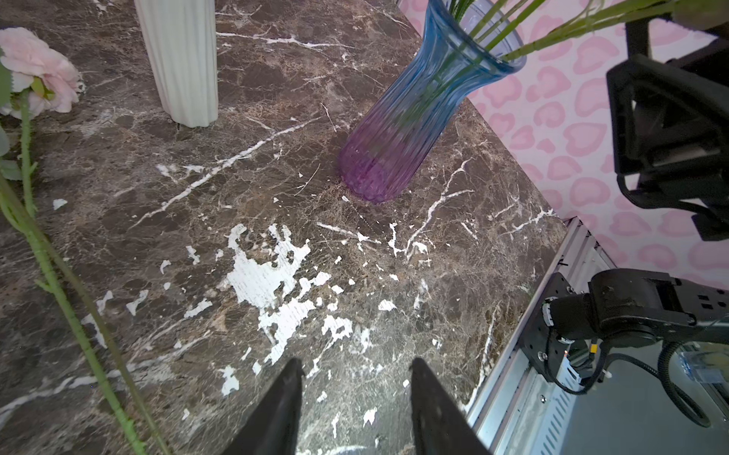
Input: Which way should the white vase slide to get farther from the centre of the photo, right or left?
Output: left
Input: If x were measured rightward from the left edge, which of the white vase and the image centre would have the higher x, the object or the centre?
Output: the centre
